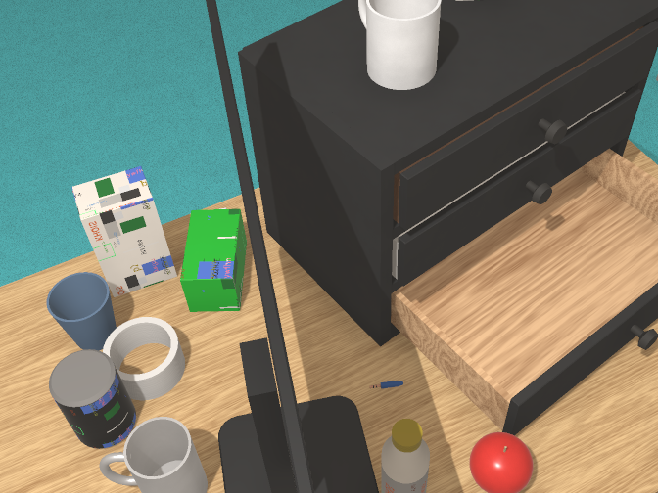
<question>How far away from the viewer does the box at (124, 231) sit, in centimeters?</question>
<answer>Estimated at 101.0 centimetres.</answer>
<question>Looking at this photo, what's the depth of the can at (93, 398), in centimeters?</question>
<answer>Roughly 86.6 centimetres.</answer>
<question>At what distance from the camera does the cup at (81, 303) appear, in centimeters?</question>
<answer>That's 104.2 centimetres.</answer>
